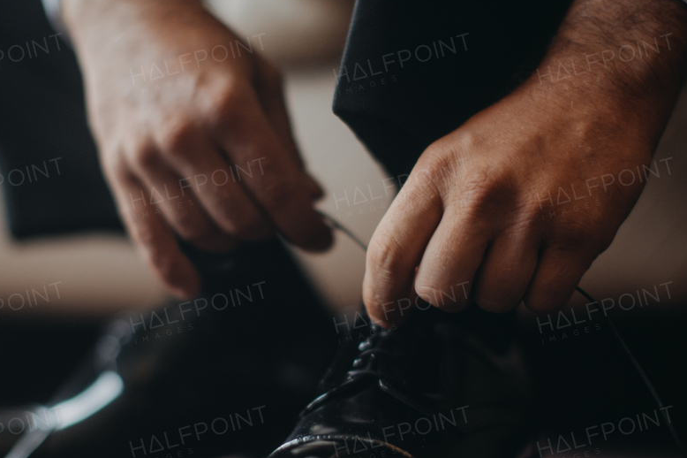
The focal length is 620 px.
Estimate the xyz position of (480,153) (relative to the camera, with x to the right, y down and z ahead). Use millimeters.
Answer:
(67, -37, 309)

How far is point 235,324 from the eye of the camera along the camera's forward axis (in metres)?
0.54

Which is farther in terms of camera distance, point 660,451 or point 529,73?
point 660,451

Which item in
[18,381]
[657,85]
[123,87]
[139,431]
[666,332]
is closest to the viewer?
[657,85]

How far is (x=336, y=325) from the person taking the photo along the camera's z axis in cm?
62

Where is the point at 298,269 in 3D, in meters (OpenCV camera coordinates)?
(-0.04, 0.04, 0.61)

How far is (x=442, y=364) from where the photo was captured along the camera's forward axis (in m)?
0.37

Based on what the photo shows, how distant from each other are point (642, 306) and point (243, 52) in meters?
0.45

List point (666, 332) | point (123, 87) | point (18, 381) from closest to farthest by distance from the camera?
point (123, 87)
point (666, 332)
point (18, 381)

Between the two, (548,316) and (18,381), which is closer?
(548,316)

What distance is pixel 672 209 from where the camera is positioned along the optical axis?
0.60 meters

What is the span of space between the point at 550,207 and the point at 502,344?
136 mm

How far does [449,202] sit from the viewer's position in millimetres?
309

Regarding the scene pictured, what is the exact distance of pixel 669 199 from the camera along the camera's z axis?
1.95 feet

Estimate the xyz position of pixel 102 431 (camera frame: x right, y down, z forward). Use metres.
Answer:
(-0.19, 0.16, 0.48)

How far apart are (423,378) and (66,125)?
1.57 feet

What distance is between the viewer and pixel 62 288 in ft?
2.77

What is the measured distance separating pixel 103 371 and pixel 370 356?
291 millimetres

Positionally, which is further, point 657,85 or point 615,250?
point 615,250

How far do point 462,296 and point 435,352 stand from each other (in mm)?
70

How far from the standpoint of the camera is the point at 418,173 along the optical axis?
0.32 m

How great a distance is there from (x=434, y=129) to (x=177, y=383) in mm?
317

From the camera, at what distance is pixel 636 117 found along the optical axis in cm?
33
